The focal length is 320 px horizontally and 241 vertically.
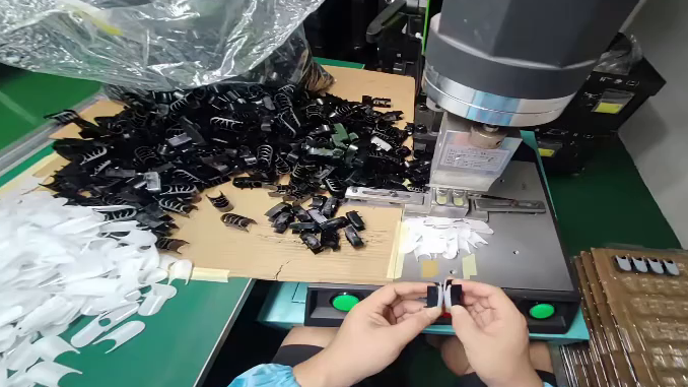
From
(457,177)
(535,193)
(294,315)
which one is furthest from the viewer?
(535,193)

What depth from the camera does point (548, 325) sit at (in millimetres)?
432

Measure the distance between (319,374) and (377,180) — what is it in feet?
1.191

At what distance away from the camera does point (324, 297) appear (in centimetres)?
46.9

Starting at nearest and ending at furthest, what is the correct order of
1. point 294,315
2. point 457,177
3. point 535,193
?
point 457,177 → point 294,315 → point 535,193

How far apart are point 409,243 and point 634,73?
1647 mm

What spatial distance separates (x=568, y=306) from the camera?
422 mm

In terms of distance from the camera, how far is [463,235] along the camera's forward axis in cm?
47.5

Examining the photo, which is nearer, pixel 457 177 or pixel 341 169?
pixel 457 177

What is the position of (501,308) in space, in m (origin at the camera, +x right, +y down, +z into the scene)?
(0.165, 0.165, 0.303)

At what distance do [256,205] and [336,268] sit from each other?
183 millimetres

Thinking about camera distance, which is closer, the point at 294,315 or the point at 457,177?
the point at 457,177

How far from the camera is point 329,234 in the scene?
485mm

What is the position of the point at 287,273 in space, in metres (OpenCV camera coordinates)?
(-0.071, 0.143, 0.456)

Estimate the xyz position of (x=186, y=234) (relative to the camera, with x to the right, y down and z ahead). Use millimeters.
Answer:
(-209, 79, 523)

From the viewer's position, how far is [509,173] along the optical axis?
0.609 meters

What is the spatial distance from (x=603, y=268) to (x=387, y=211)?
45.3 cm

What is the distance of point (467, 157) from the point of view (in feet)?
1.182

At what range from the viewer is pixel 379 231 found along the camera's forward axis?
0.494m

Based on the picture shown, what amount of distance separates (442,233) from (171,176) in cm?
41.3

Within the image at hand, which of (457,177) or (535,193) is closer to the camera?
(457,177)

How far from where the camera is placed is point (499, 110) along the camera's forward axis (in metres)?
0.292

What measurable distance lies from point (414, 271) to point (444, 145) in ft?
0.764
